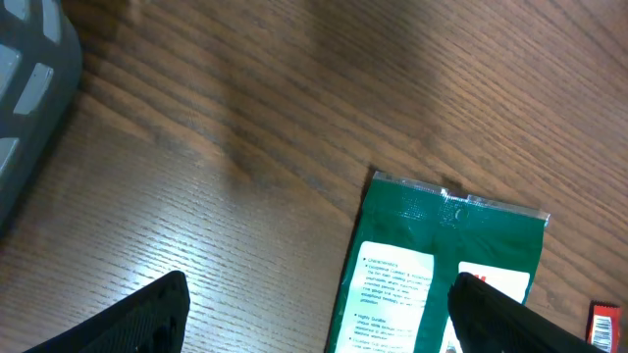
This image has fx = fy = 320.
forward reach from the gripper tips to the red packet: 0.105m
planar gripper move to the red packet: 0.233m right; 0.155m down
